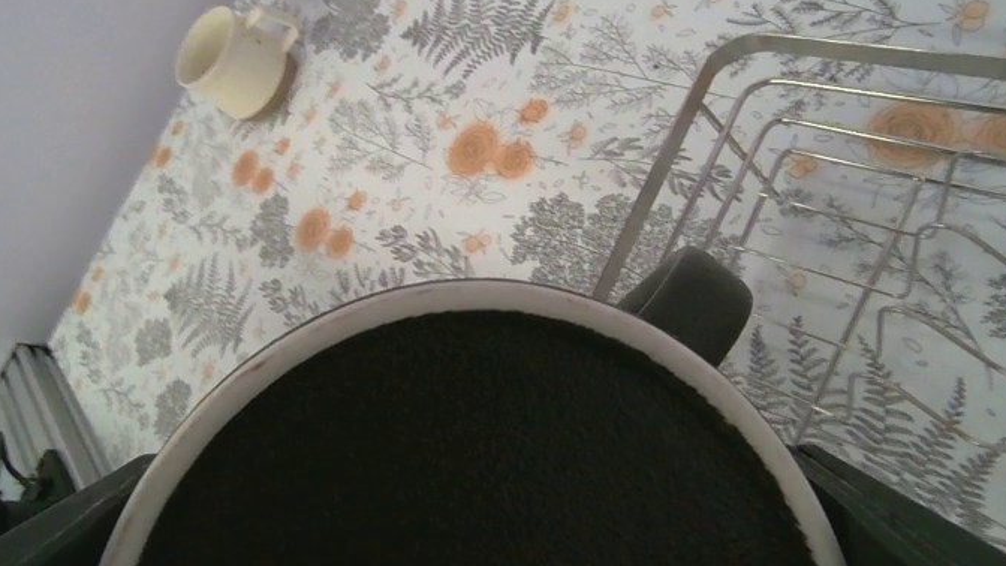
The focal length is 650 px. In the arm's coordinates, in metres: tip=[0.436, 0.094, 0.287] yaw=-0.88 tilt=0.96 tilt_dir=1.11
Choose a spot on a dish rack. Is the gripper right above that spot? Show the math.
Dish rack: at (858, 213)
Spot straight below the gripper: (479, 488)
Error right in the image: about 0.066 m
Error up in the image: about 0.147 m
Image right, in the arm's axes = (cos(yaw), sin(yaw)) = (cos(-0.88), sin(-0.88)) = (0.637, -0.771)
Image up, in the arm's axes = (-sin(yaw), cos(yaw)) = (0.771, 0.637)
Move = error right * image right + error up * image up = 0.066 * (0.637, -0.771) + 0.147 * (0.771, 0.637) = (0.155, 0.043) m
Target = tip + move = (0.436, 0.094) + (0.155, 0.043) = (0.591, 0.137) m
Length of the move = sqrt(0.155^2 + 0.043^2) = 0.161 m
Lined up (within 0.02 m)? 0.161 >= 0.02, so no
